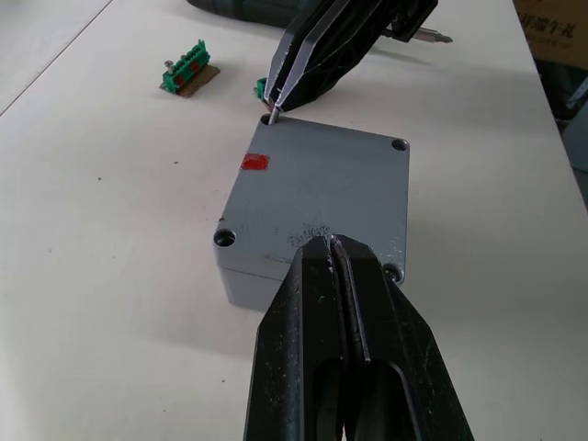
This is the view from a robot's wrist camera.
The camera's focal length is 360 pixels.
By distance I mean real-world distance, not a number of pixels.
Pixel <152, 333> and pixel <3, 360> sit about 6.4 cm from each other.
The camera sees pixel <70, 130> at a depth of 24.0 cm.
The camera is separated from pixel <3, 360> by 15.8 cm.
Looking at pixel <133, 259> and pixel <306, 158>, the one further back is pixel <133, 259>.
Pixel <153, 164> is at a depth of 22.7 cm.
